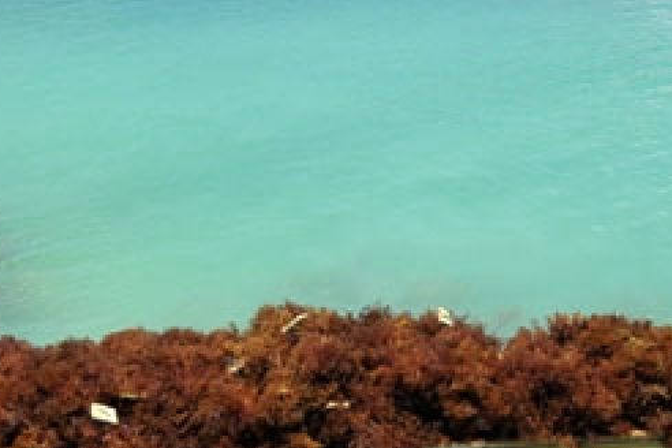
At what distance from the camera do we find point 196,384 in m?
8.36

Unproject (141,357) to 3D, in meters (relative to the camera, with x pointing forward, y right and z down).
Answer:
(8.68, -1.54, 1.05)

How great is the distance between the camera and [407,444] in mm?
8309

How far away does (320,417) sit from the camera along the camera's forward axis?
843 cm

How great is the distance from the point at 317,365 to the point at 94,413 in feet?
5.64

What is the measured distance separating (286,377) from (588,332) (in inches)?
100.0

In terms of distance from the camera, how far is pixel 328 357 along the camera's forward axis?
855 cm

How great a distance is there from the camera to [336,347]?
8.61 meters

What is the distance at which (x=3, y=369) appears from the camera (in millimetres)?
8631

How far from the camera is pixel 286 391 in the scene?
8.33 metres

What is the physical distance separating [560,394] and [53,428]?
3.90m

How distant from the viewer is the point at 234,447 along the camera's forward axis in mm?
8318

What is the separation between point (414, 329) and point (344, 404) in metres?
1.05

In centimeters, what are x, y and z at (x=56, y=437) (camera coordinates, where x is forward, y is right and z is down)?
(826, -209, 160)

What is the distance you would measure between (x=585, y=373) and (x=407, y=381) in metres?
1.42

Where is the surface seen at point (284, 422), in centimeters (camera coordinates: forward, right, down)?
(829, -39, 150)

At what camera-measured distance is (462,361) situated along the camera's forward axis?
28.0ft
